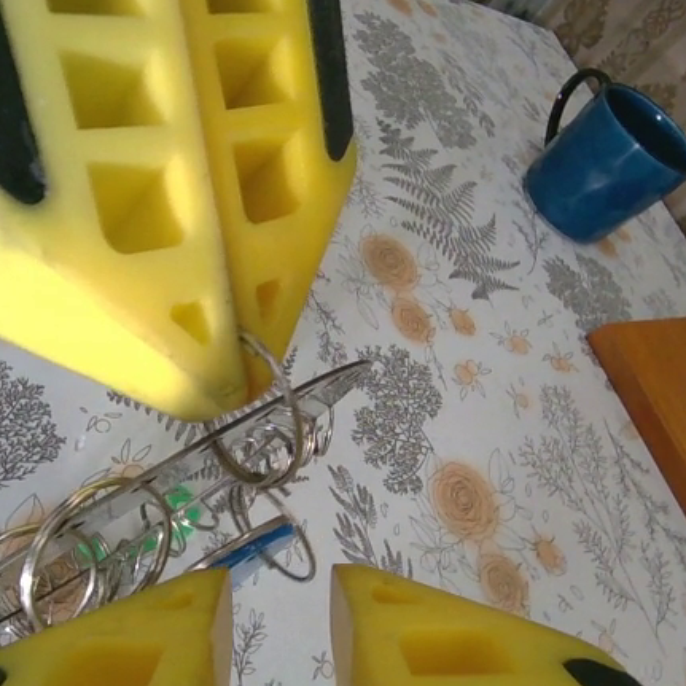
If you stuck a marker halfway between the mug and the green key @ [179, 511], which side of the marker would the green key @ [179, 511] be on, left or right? left
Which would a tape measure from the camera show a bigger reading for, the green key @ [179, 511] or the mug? the mug
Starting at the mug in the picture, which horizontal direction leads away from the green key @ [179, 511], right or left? right
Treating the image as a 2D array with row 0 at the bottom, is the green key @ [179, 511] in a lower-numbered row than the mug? yes
